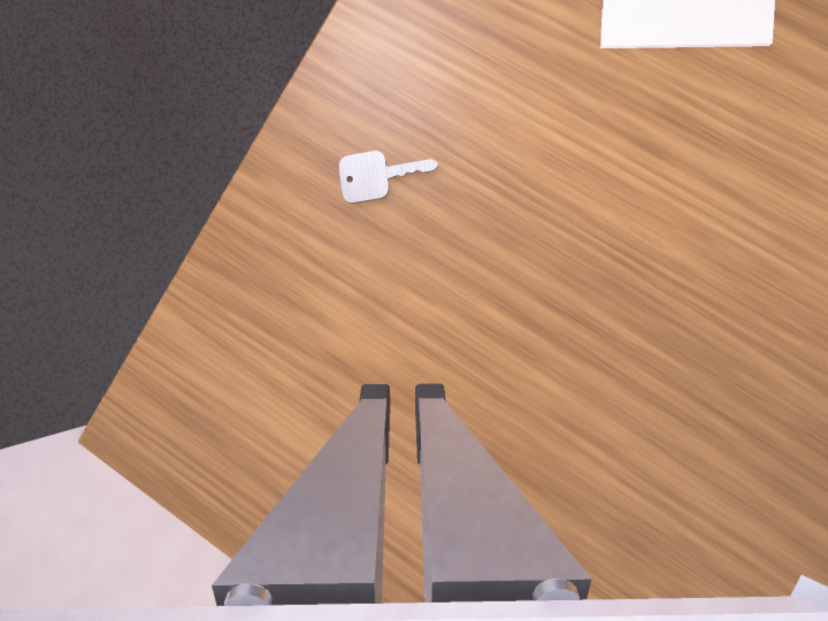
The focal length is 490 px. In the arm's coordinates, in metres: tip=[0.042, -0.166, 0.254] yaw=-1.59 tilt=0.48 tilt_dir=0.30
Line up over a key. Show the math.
Key: pixel (374, 175)
Spot straight below the gripper: (449, 348)
Error right in the image: about -0.042 m
Error up in the image: about 0.099 m
Image right, in the arm's axes = (cos(yaw), sin(yaw)) = (cos(-1.59), sin(-1.59)) = (-0.019, -1.000)
Image up, in the arm's axes = (-sin(yaw), cos(yaw)) = (1.000, -0.019)
Move = error right * image right + error up * image up = -0.042 * (-0.019, -1.000) + 0.099 * (1.000, -0.019) = (0.100, 0.040) m
Goal = tip + move = (0.042, -0.166) + (0.100, 0.040) = (0.142, -0.126) m
Distance to move = sqrt(0.100^2 + 0.040^2) = 0.108 m
Lined up to begin with (within 0.02 m)? 0.108 >= 0.02, so no
